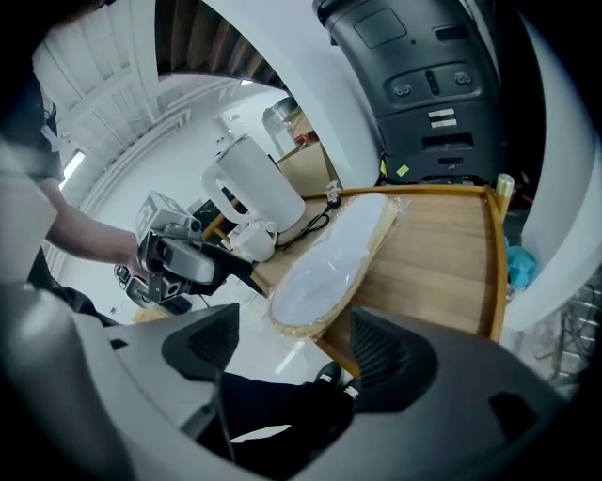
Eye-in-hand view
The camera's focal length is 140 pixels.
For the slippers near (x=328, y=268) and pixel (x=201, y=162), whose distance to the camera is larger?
pixel (x=201, y=162)
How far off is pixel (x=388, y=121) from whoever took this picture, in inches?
16.3in
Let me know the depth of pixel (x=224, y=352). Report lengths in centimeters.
6.3cm
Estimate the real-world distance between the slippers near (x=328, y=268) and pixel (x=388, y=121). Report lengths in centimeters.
65.6cm
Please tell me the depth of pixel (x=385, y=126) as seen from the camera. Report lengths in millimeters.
441mm
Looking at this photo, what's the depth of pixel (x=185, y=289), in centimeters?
16.2cm
